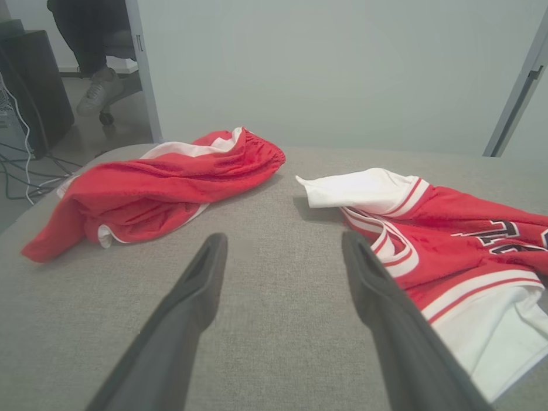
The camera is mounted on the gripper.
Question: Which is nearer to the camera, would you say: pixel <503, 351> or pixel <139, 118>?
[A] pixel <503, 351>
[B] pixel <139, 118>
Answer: [A]

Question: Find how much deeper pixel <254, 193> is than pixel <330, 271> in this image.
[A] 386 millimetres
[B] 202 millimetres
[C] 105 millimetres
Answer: [C]

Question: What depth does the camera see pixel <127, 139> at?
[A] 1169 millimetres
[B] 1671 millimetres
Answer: [B]

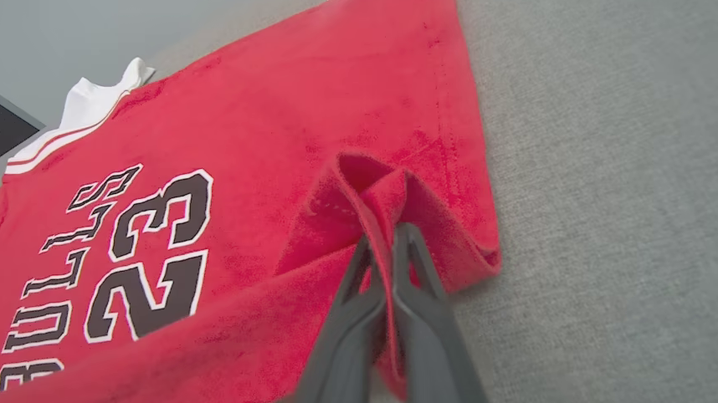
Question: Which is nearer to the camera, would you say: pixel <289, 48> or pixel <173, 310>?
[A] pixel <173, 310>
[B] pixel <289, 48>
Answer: [A]

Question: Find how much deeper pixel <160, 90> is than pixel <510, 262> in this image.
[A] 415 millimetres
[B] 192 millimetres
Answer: [B]

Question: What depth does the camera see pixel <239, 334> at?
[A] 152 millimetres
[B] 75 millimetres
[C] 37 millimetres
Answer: [A]

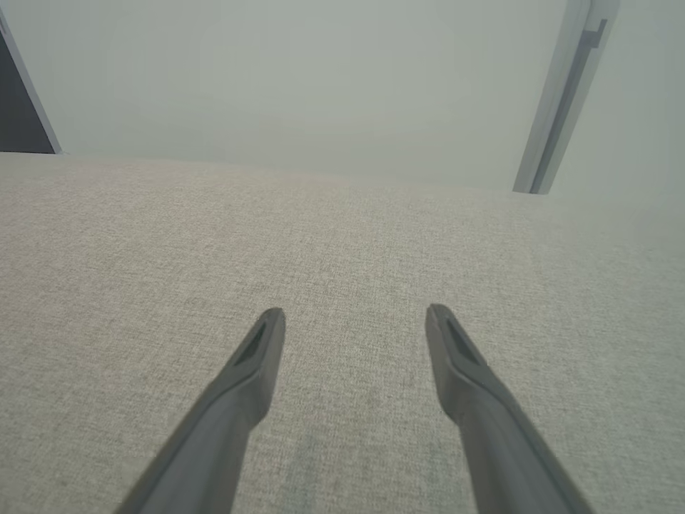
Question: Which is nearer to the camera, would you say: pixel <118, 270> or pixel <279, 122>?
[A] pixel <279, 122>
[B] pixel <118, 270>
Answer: [B]

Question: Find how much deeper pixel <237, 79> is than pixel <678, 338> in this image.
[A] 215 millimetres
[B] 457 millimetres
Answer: [B]

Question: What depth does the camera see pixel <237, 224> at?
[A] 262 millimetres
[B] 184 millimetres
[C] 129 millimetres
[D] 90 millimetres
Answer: [A]

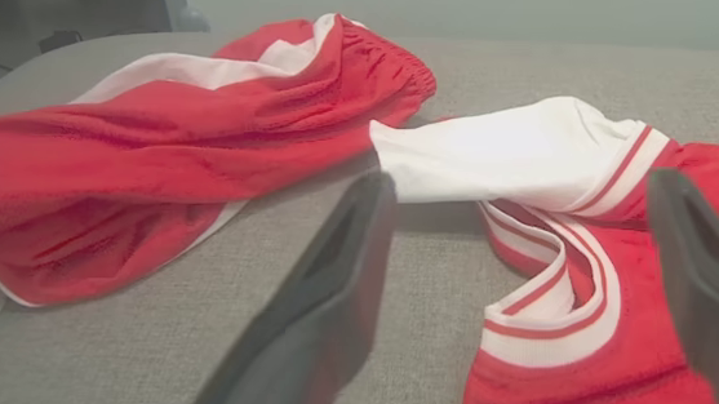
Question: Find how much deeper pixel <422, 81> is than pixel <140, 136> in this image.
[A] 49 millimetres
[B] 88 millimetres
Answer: [A]

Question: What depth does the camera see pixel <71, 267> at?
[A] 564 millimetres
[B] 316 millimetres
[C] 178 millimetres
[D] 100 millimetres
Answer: [B]

